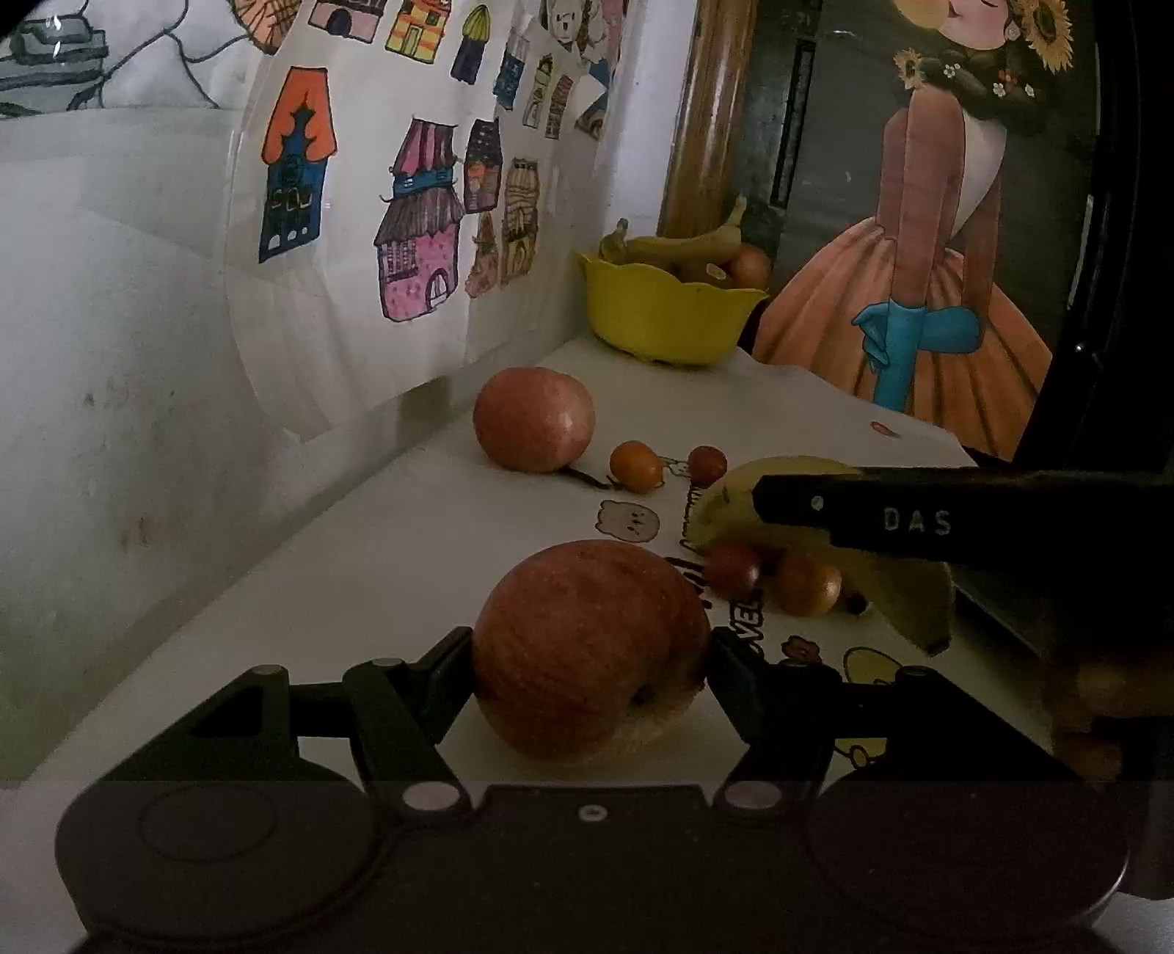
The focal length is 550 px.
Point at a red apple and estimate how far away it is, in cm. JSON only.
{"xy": [593, 637], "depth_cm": 11.6}
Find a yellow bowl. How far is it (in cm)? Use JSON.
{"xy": [646, 312], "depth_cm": 51.3}
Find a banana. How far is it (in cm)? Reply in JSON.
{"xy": [910, 591], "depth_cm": 16.5}
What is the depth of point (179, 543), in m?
0.162
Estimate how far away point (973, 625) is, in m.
0.241
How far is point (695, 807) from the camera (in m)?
0.056
